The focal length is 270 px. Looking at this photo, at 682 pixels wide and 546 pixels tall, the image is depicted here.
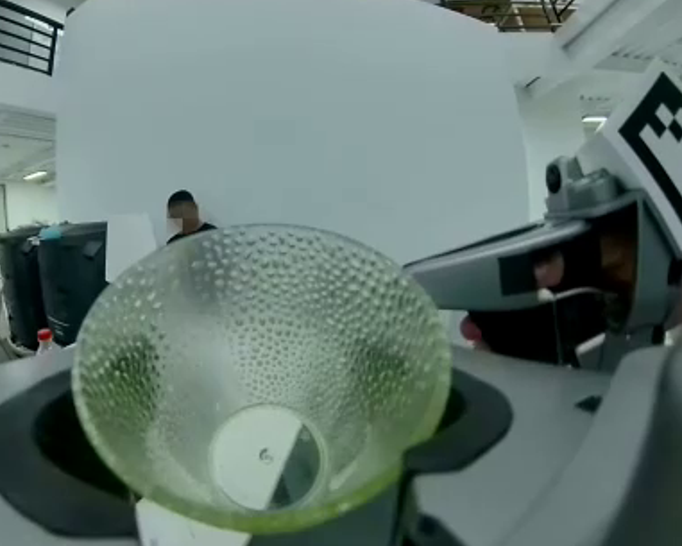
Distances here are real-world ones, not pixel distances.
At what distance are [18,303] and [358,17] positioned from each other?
3163 millimetres

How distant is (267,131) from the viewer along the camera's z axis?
142.2 cm

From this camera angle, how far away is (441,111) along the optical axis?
1347 millimetres

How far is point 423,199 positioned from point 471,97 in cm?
63.7

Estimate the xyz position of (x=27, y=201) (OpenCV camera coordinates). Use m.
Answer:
(-7.021, -1.215, 3.354)

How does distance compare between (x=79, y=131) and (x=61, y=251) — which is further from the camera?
(x=79, y=131)

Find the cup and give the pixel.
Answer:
[264, 371]

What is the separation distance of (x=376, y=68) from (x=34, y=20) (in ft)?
12.80

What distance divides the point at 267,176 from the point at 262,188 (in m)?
0.09

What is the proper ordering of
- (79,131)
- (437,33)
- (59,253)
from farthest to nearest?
(79,131) > (437,33) > (59,253)

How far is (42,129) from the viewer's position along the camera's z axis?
1.61 metres

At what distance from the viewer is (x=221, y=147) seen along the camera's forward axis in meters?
1.46

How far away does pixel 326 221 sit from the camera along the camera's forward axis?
5.089ft

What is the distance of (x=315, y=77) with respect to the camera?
131.8 centimetres

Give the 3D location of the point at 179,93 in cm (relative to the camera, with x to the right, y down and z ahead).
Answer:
(-107.0, -123.5, 136.4)

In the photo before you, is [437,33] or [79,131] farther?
[79,131]

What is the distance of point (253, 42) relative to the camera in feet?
4.11

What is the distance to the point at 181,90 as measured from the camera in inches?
53.35
